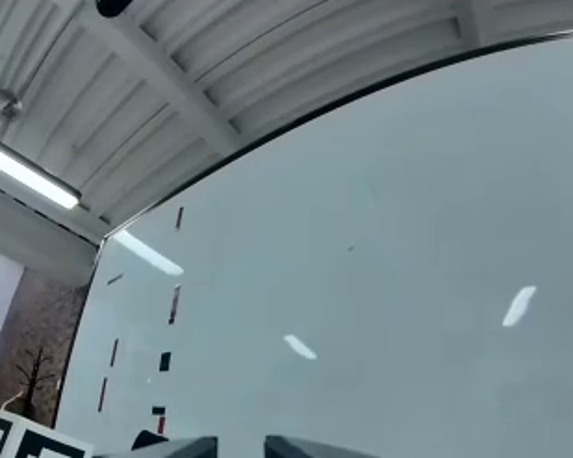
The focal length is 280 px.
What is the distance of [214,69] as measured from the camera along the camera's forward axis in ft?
5.001

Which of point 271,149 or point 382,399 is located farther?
point 271,149

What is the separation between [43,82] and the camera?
4.388 feet

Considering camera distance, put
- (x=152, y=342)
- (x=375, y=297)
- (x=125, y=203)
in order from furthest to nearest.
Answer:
(x=125, y=203), (x=152, y=342), (x=375, y=297)

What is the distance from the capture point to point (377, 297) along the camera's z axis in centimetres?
25.7

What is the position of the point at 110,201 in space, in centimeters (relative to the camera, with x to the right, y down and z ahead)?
(-149.5, -30.4, 217.3)

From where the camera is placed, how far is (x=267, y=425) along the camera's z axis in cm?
22.5

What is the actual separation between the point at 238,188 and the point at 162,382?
33.3 centimetres

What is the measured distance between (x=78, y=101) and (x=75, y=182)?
2.539ft

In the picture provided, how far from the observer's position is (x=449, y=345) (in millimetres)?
202

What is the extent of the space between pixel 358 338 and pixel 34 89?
2227mm

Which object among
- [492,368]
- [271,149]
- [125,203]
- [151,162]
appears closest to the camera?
[492,368]

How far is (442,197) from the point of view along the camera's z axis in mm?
286

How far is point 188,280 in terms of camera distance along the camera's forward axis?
0.408 meters

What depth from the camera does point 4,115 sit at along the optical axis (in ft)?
3.495

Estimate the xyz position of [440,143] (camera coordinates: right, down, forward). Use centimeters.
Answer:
(18.2, -10.6, 32.8)

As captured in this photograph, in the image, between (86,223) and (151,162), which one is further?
(86,223)

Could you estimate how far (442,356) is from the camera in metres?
0.200

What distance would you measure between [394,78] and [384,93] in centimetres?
4.2

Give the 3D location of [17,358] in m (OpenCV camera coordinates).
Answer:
(-3.955, 1.708, 2.675)

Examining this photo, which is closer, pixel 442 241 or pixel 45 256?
pixel 442 241

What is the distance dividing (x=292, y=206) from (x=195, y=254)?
6.89 inches

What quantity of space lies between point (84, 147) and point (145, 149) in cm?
46.8
